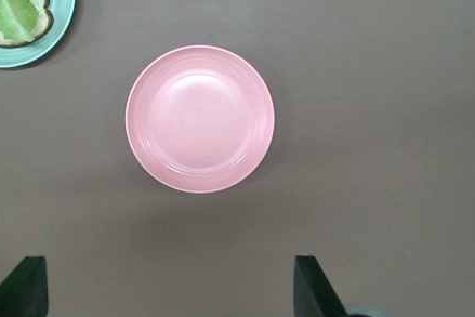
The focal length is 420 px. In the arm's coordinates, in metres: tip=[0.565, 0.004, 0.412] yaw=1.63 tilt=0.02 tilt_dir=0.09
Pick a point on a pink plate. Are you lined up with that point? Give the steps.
Pink plate: at (200, 118)
Going straight down, the gripper lands at: (190, 119)
Offset right in the picture ≈ 0.013 m
Offset up in the picture ≈ 0.001 m
Picture right, in the arm's axes = (cos(yaw), sin(yaw)) = (cos(1.63), sin(1.63)) = (-0.059, 0.998)
Picture up, in the arm's axes = (-sin(yaw), cos(yaw)) = (-0.998, -0.059)
Move = offset right × picture right + offset up × picture up = 0.013 × (-0.059, 0.998) + 0.001 × (-0.998, -0.059) = (-0.002, 0.013) m
New position = tip + move = (0.565, 0.004) + (-0.002, 0.013) = (0.563, 0.017) m
Length of the move = √((-0.002)² + 0.013²) = 0.013 m
Lined up (within 0.02 m)? 0.013 < 0.02, so yes
